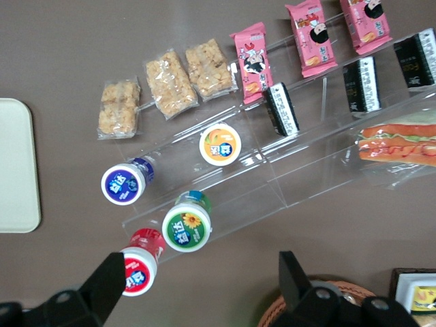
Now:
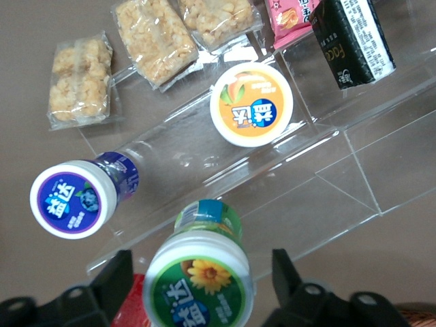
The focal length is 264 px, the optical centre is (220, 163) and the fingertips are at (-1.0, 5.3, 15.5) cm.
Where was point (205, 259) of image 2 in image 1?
[190, 213]
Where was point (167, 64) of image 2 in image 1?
[176, 105]
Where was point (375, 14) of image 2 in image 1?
[289, 102]
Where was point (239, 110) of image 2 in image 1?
[213, 147]
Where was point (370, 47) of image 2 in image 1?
[286, 119]
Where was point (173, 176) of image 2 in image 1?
[174, 176]
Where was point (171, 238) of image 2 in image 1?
[175, 205]
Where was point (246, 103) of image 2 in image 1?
[217, 144]
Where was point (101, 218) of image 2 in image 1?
[138, 195]
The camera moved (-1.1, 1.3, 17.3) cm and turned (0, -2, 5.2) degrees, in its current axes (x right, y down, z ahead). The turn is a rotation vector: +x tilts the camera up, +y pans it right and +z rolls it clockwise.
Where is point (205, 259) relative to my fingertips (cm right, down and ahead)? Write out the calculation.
Same point in image 1: (190, 213)
Lens distortion: small
Without the rotation = (190, 213) rotated by (0, 2, -5.2) degrees = (204, 215)
Shift in y = 215 − 259 = -44 px
Pixels from centre = 215 − 163 = 52 px
Depth = (focal length × move down − pixels from centre × move ahead) / shift = (264 × 1.3 − 52 × 17.3) / (-44) = (343.2 − 899.6) / (-44) = -556.4 / (-44) = 12.6 cm
Right of the camera = (x − centre x) × depth / focal length = (205 − 220) × 12.6 / 264 = -0.7 cm
Down from the camera = (y − centre y) × depth / focal length = (259 − 163) × 12.6 / 264 = 4.6 cm
Offset = (right, down, depth) − fingertips = (-0.7, 4.6, 12.6) − (-1.0, 5.3, 15.5) = (0.3, -0.7, -2.9) cm
Between the fingers? maybe
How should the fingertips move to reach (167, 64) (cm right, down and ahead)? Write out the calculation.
Same point in image 1: (176, 105)
Lens distortion: small
Without the rotation = (176, 105) rotated by (0, 2, -5.2) degrees = (180, 109)
Shift in y = 109 − 64 = 45 px
Pixels from centre = 109 − 163 = -54 px
Depth = (focal length × move down − pixels from centre × move ahead) / shift = (264 × 1.3 − (-54) × 17.3) / 45 = (343.2 − (-934.2)) / 45 = 1277.4 / 45 = 28.4 cm
Right of the camera ≈ -5.8 cm
Down from the camera ≈ -10.8 cm
Offset = (right, down, depth) − fingertips = (-5.8, -10.8, 28.4) − (-1.0, 5.3, 15.5) = (-4.8, -16.1, 12.9) cm
Between the fingers? no
